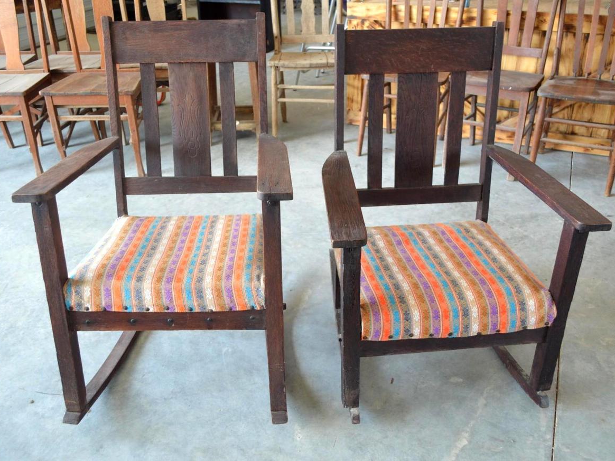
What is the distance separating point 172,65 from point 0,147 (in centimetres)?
244

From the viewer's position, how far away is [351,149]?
343 centimetres

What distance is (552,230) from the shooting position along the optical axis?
2.46 metres

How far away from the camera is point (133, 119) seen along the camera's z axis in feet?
9.37

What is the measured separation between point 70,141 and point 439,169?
2298mm

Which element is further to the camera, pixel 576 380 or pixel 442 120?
pixel 442 120

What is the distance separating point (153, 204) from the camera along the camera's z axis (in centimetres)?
280

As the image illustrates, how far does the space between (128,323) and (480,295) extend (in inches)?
32.5

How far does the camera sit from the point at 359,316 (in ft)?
4.23

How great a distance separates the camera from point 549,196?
4.31 ft

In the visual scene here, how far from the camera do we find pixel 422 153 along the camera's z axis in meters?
1.61

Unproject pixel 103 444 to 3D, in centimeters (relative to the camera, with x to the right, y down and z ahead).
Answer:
(-51, 54, 144)

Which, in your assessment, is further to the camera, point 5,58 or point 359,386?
point 5,58

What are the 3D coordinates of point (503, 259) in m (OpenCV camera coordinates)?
(0.49, 0.07, 1.44)

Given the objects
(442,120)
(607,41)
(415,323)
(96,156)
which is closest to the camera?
(415,323)

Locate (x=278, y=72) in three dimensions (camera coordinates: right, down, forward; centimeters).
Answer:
(-18, -99, 359)

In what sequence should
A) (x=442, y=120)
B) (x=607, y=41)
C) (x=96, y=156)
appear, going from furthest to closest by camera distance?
(x=442, y=120)
(x=607, y=41)
(x=96, y=156)

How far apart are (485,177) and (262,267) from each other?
71 centimetres

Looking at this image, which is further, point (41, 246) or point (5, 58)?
point (5, 58)

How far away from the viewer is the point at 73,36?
3.20m

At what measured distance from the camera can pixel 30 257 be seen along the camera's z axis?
2311mm

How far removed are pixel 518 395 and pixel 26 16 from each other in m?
3.39

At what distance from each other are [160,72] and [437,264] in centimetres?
240
